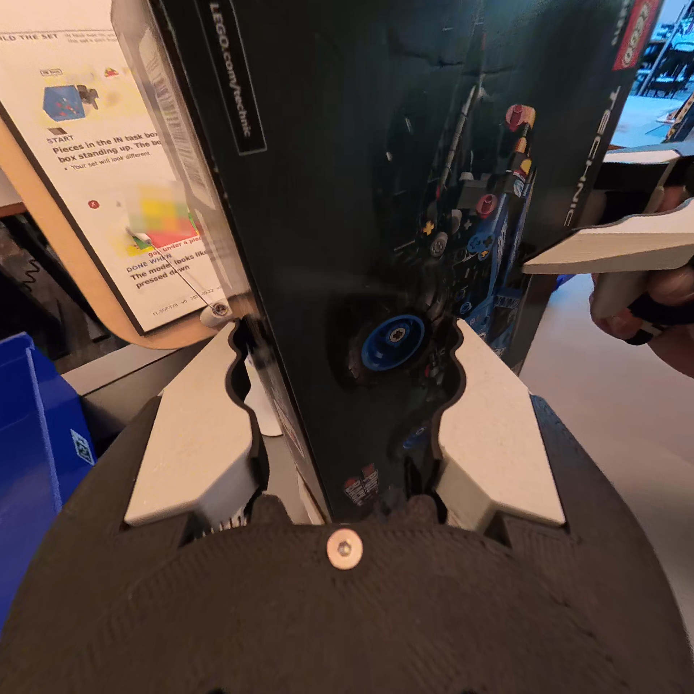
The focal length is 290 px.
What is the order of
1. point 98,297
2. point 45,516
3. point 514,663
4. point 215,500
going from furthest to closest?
point 45,516 → point 98,297 → point 215,500 → point 514,663

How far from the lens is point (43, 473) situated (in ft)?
1.073

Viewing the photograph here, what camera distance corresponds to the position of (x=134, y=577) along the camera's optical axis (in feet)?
0.161

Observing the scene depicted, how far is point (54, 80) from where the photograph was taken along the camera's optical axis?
21.8 cm

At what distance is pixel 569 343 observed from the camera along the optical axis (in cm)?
43.2

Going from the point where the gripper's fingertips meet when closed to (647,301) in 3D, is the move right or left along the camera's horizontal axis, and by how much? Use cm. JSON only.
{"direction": "right", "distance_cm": 17.2}

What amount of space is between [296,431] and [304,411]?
0.020 meters

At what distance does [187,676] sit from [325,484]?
118mm

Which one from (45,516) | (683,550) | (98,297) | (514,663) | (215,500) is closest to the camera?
(514,663)

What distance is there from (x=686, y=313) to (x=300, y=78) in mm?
218

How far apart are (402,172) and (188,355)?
1.456 ft

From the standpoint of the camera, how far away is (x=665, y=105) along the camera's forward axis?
8.229ft

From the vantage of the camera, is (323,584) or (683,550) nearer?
(323,584)

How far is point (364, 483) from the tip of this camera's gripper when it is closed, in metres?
0.099

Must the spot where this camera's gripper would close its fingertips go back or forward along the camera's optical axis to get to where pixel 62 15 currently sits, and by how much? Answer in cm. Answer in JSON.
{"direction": "forward", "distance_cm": 7.8}

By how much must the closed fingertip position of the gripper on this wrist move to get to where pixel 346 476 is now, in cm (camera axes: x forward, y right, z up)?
(0.6, 0.0, -8.6)

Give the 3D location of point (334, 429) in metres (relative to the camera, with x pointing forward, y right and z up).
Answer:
(0.134, -0.006, -0.038)

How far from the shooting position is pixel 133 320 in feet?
0.740

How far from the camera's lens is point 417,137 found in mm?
92

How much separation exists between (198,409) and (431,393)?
0.120m

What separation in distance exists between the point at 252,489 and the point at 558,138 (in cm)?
17.6

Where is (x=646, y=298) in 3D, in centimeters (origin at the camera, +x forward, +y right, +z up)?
(16.6, 17.1, 2.8)

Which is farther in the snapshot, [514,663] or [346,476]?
[346,476]

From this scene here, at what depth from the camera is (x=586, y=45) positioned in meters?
0.106

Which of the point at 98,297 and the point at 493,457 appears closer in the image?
the point at 493,457

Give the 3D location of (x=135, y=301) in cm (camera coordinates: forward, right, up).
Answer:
(22.7, -16.5, 3.5)

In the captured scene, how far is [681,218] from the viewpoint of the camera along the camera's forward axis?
0.129m
